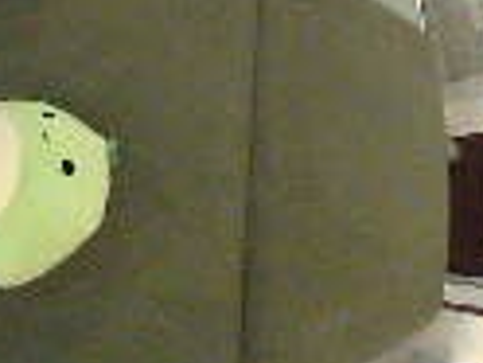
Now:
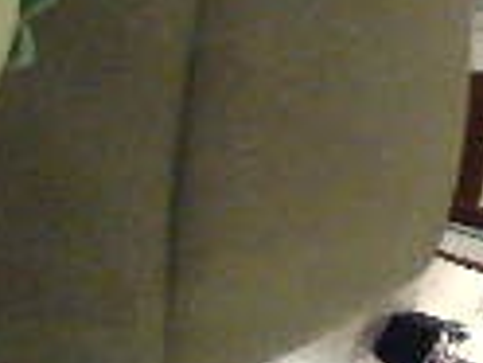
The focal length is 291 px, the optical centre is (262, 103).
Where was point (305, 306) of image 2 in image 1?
[332, 350]
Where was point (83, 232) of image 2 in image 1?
[202, 307]
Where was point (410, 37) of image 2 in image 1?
[392, 152]
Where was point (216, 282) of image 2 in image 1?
[273, 333]
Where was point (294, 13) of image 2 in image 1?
[307, 167]
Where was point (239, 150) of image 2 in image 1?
[282, 253]
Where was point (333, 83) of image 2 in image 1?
[336, 203]
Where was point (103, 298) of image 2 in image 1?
[209, 345]
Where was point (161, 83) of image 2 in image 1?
[239, 224]
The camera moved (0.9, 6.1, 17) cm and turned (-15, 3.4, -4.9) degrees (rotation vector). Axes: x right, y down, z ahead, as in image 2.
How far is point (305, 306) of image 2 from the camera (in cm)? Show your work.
Match in image 1: (332, 350)
Lens distortion: too large to triangulate
Depth: about 27.1 cm
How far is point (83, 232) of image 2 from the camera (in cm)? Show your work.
Match in image 1: (202, 307)
Lens distortion: too large to triangulate
Depth: about 15.1 cm
